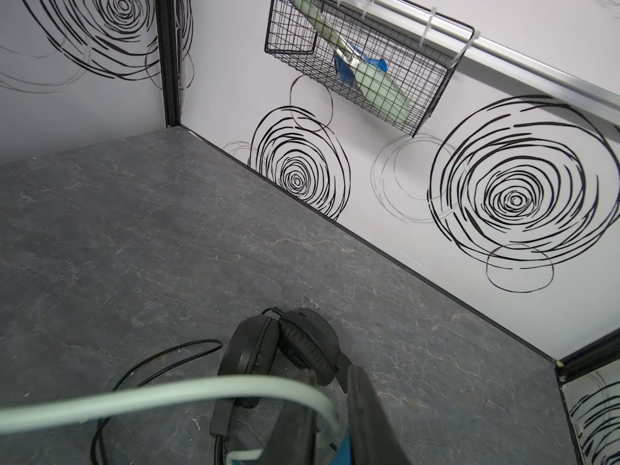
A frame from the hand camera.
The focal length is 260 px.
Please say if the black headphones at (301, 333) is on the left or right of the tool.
To bring the tool in line with the black headphones at (301, 333), nudge it left.
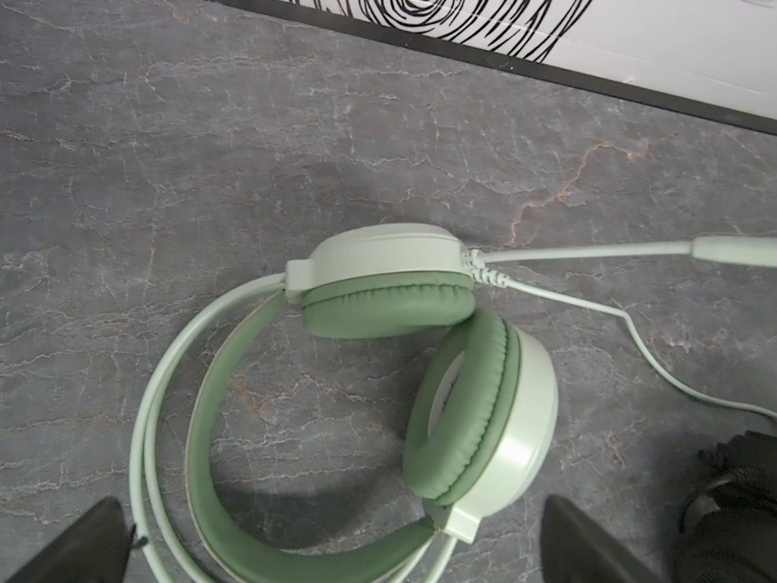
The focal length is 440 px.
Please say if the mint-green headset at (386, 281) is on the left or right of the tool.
To bring the tool in line with the mint-green headset at (386, 281), nudge it right.
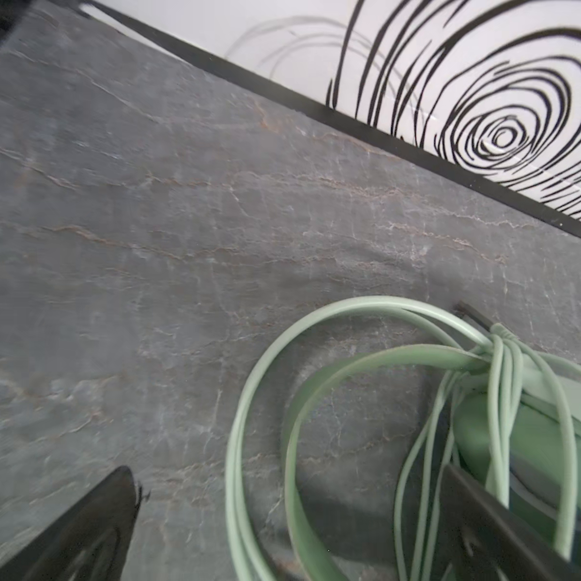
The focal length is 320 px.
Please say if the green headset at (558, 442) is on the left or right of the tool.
To bring the tool in line with the green headset at (558, 442), nudge it right.
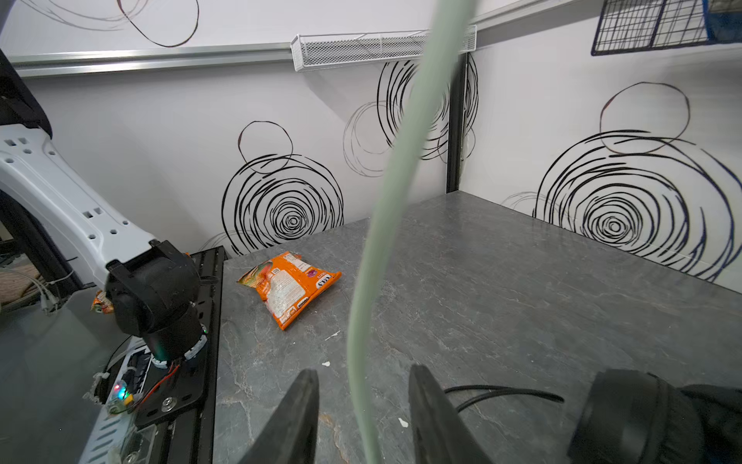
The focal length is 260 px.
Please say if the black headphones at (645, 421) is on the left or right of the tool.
To bring the tool in line with the black headphones at (645, 421), nudge it right.
